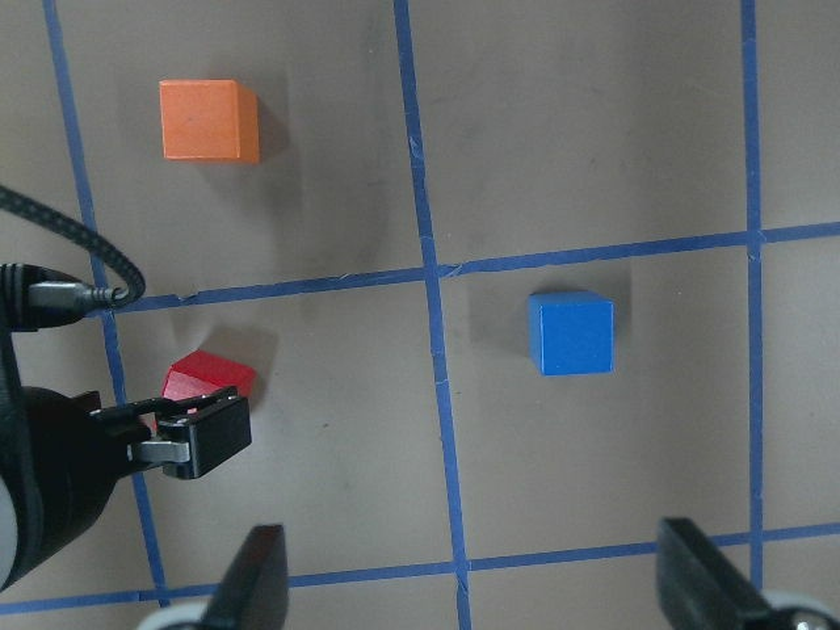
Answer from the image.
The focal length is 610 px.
Q1. If this photo were mirrored top-to-bottom, would the blue block @ <570, 324> appear on the left or right of the red block @ <200, 373>?
A1. Right.

Q2. Which side edge of the frame is the red block @ <200, 373> farthest from: left or right?
A2. Right.

